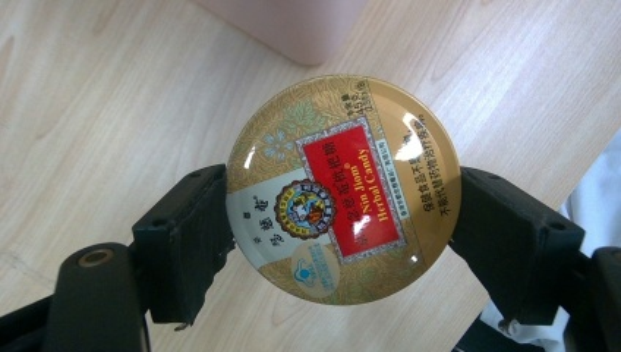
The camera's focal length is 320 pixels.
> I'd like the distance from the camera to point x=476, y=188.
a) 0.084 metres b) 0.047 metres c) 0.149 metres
a
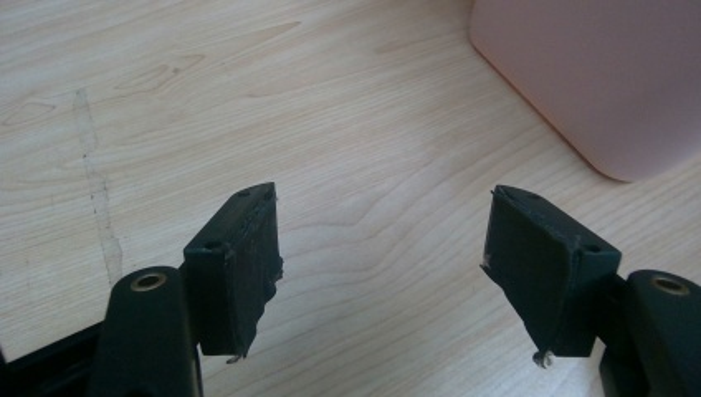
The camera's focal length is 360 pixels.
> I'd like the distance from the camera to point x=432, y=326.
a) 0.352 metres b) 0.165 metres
b
